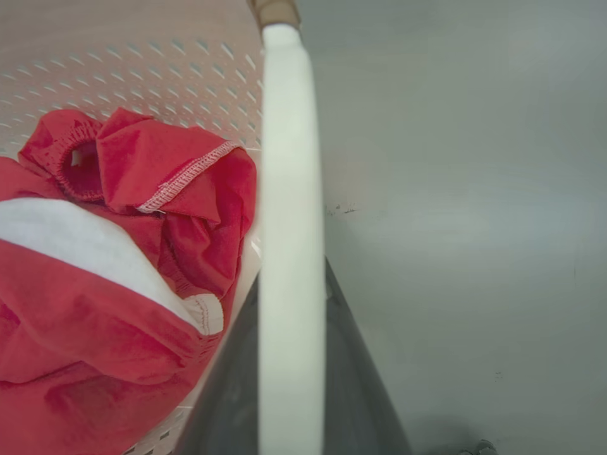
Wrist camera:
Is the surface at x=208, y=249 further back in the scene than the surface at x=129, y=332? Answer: yes
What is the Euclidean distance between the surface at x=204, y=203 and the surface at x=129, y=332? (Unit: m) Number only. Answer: 0.072
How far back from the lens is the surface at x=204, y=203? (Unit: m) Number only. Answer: 0.167
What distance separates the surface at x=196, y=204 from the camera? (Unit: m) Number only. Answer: 0.165
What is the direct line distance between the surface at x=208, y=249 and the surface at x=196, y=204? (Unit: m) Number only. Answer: 0.027
